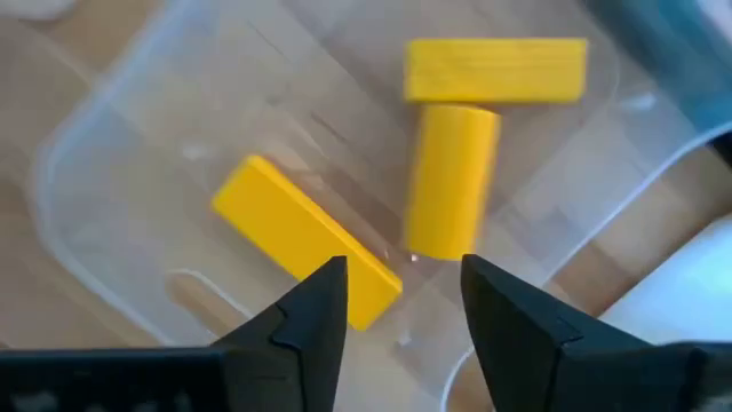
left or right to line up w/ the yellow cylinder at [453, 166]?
Right
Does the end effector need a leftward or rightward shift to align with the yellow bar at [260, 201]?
Left
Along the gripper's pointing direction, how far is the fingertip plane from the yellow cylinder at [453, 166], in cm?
4.9 cm
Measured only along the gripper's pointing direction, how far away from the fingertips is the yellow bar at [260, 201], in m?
0.056 m
